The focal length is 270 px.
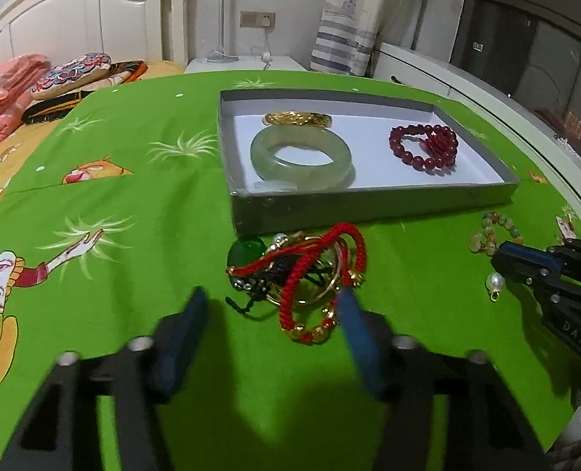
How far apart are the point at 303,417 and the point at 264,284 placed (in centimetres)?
6.7

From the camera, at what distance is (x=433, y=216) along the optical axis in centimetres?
19.4

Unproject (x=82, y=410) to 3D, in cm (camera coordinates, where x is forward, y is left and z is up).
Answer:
(4.5, 5.6, -5.0)

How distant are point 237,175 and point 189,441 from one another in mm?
172

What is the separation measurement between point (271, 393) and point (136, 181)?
17.7cm

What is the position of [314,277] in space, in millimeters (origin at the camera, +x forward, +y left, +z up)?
(135, -12, -21)

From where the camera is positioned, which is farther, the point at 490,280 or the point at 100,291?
the point at 490,280

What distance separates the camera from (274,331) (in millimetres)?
124

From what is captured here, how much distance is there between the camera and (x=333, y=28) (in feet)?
2.842

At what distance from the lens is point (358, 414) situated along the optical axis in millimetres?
100

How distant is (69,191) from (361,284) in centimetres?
23.2

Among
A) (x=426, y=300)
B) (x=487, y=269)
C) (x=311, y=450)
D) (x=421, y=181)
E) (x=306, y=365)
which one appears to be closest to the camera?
(x=311, y=450)

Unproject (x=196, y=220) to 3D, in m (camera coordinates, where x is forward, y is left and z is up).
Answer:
(0.163, 0.060, 0.009)

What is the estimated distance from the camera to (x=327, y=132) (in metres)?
0.213

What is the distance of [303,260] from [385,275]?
0.064m

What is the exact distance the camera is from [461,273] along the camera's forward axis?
16.0cm

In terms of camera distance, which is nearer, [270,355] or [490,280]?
[270,355]

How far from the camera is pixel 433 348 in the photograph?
12.3 cm

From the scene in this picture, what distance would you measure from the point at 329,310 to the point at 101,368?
106mm

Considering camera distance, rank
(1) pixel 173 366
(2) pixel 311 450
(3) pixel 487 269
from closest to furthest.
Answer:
(1) pixel 173 366 < (2) pixel 311 450 < (3) pixel 487 269

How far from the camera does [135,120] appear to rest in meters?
0.250

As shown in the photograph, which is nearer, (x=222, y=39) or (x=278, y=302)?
(x=278, y=302)

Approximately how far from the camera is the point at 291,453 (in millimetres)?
86
